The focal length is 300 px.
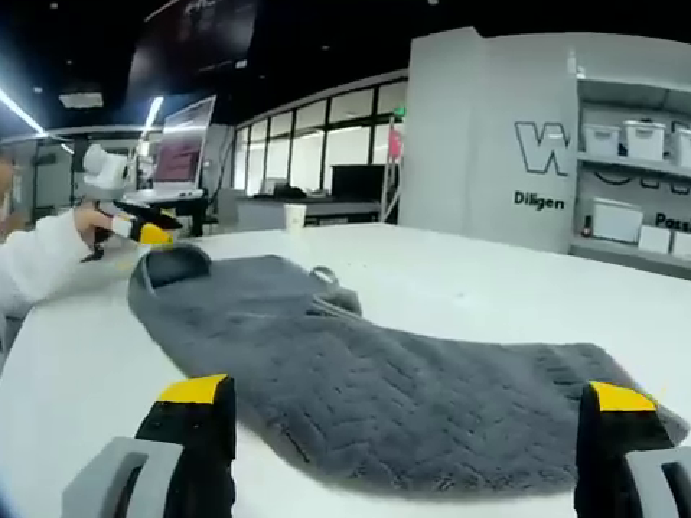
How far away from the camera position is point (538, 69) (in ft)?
6.21

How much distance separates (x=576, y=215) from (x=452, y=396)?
248.1cm

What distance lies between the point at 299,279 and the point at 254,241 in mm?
386

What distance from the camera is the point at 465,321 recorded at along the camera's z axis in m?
0.35

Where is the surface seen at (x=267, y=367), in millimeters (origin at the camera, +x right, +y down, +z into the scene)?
(-61, 81, 216)

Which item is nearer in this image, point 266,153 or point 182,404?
point 182,404

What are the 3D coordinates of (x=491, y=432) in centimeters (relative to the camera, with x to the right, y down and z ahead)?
(8.6, 11.1, 15.3)

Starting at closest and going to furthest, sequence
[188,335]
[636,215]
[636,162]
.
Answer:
[188,335] → [636,162] → [636,215]

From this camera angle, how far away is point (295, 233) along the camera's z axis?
0.96 metres

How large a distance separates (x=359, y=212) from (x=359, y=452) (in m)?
2.89

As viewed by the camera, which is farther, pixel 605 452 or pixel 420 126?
pixel 420 126

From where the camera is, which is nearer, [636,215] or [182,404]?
[182,404]

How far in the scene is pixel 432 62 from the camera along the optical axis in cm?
249.4

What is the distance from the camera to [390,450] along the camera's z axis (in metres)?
0.14

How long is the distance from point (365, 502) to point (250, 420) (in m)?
0.09

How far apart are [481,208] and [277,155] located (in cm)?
444.7

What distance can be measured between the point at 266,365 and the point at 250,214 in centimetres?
289.2

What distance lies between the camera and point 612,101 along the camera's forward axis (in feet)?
4.65

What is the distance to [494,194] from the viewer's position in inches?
96.10

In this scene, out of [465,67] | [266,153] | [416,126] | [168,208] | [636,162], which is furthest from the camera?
[266,153]

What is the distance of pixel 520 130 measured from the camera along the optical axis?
2.16m

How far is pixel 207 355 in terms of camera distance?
24.0 cm

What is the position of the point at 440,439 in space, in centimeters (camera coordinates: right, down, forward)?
(5.1, 10.6, 15.0)
